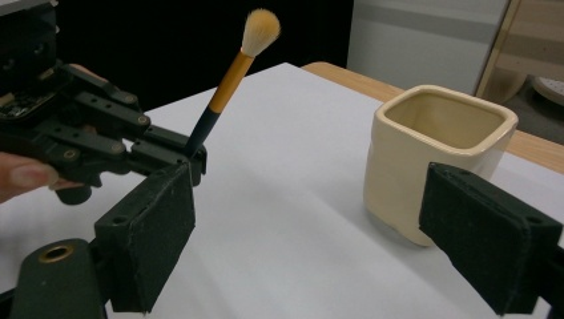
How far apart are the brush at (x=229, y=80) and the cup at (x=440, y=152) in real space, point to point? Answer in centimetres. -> About 14.2 centimetres.
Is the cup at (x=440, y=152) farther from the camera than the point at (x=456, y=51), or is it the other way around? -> The point at (x=456, y=51).
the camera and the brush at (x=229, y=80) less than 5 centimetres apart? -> No.
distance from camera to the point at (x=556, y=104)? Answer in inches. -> About 60.1 inches.
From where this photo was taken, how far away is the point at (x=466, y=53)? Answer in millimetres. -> About 1252 millimetres.
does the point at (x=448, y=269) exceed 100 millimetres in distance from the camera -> Yes.
